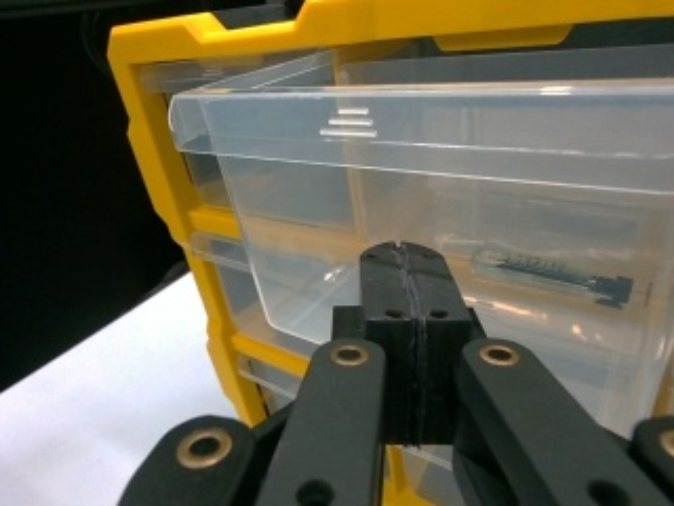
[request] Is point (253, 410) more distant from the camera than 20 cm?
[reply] yep
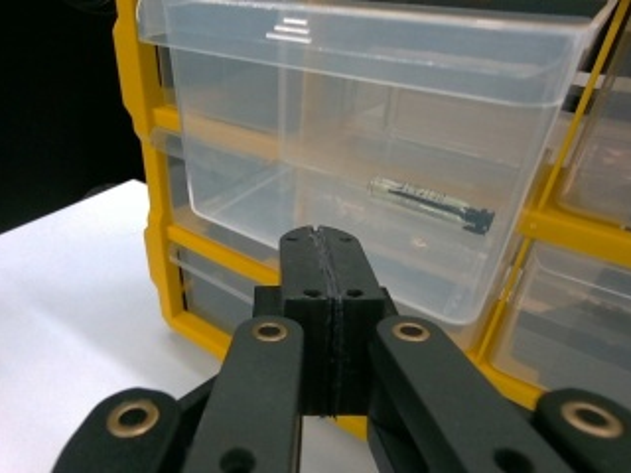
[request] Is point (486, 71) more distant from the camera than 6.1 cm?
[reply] yep
